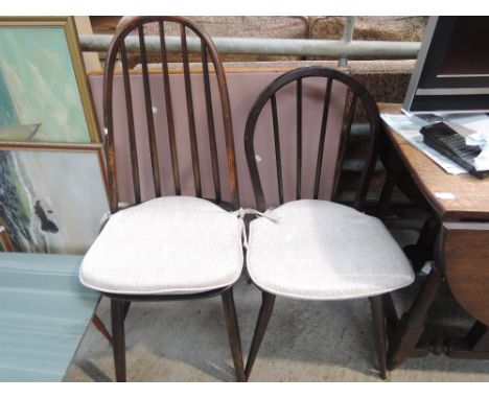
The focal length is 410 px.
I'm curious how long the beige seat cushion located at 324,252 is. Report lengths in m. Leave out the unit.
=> 0.408
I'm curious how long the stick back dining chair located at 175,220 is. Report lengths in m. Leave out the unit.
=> 0.932
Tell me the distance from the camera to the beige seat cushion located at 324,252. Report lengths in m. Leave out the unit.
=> 1.041
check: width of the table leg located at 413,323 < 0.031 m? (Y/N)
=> N
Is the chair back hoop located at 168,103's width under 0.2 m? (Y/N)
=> N
